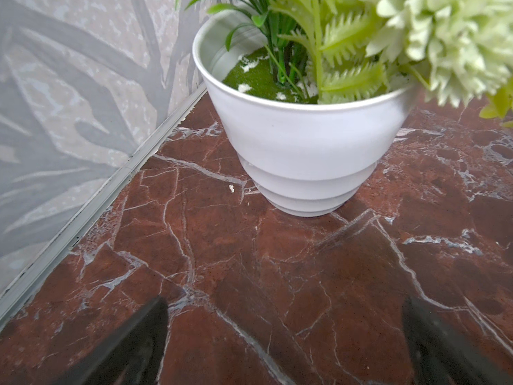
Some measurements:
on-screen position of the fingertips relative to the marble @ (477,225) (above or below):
below
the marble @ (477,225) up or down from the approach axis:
down
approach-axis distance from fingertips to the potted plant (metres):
0.036
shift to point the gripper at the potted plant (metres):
right: 0.024 and up: 0.092
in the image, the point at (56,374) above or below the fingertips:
below
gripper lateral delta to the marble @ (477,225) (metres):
right: 0.151
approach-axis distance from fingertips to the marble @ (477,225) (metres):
0.084
